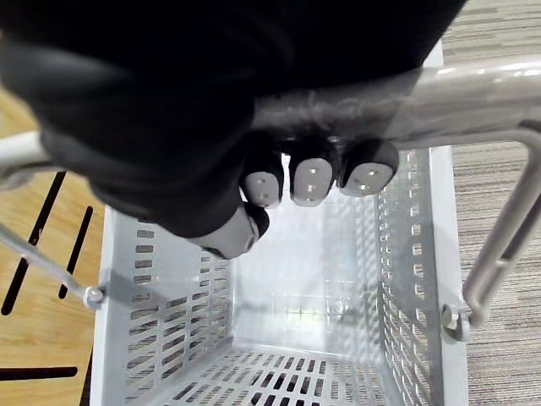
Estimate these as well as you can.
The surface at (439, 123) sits 6.5 centimeters from the camera.
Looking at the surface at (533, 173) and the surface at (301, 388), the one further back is the surface at (301, 388).
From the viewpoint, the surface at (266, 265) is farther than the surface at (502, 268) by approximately 28.8 centimeters.
